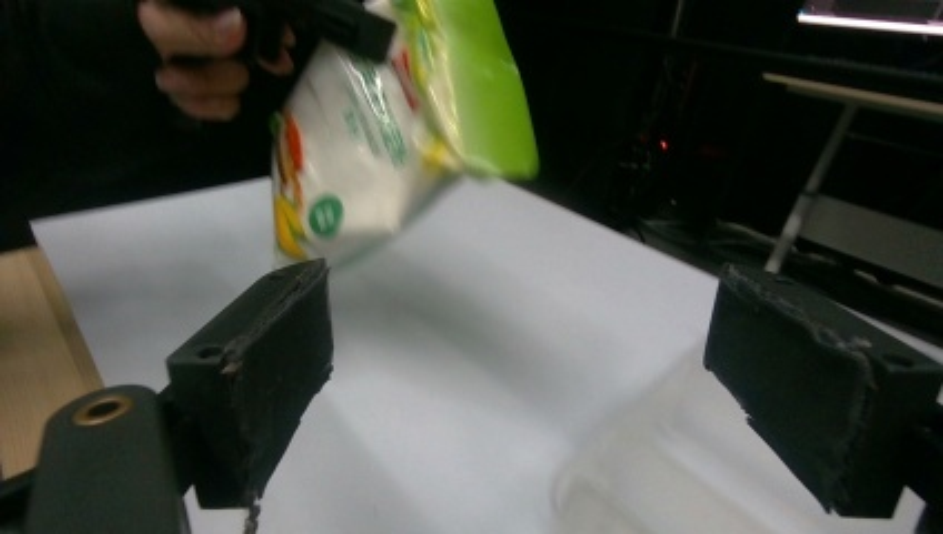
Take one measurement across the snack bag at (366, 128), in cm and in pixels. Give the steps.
Actual size ≈ 15.9 cm
Edge pixels: (274, 170), (513, 62)
Apparent size = √((513 − 274)² + (170 − 62)²) = 262 px
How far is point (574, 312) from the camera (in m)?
0.433
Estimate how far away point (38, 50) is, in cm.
25.8
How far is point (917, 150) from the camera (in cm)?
135.9
